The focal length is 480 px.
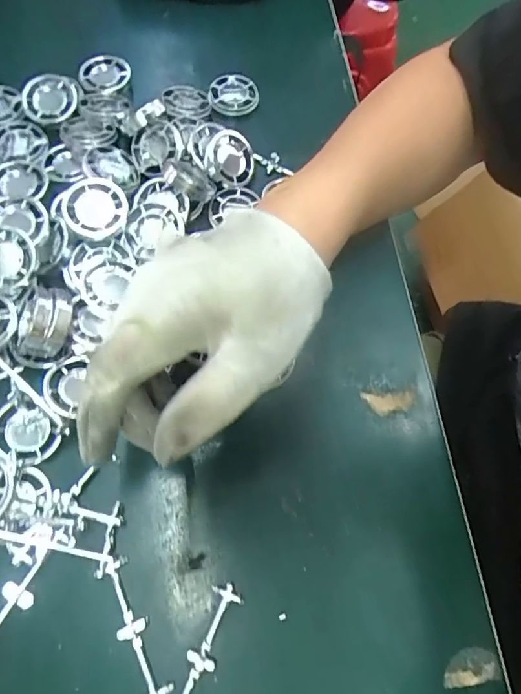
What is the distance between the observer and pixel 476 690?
0.248 metres

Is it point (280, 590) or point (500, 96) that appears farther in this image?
point (500, 96)

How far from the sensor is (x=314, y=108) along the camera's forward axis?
66.8 cm

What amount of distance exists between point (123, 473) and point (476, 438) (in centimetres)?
25.3

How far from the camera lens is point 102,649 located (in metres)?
0.241

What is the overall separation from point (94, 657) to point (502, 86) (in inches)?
16.02

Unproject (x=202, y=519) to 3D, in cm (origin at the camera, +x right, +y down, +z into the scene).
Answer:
(-3.2, 9.7, 26.9)

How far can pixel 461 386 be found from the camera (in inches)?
15.51

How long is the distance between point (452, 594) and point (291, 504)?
0.099 metres

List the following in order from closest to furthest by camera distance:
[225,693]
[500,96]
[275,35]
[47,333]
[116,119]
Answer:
[225,693] < [47,333] < [500,96] < [116,119] < [275,35]

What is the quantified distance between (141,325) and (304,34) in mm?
498

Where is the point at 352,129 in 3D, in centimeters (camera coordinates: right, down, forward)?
(6.1, -14.3, 31.5)

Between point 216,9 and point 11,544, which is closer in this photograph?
point 11,544

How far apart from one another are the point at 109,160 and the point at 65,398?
17.8cm

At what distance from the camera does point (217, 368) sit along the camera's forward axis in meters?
0.200

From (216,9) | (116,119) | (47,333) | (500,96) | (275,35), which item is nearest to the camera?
(47,333)

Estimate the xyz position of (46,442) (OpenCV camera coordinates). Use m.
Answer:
(-0.121, 0.054, 0.271)

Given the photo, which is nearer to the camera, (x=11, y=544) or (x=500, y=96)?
(x=11, y=544)

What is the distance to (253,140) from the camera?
64.6 centimetres

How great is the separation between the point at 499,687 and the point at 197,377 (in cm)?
22.7

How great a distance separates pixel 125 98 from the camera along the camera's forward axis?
0.376 metres

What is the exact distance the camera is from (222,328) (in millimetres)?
199

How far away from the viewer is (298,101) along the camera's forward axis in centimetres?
63.2
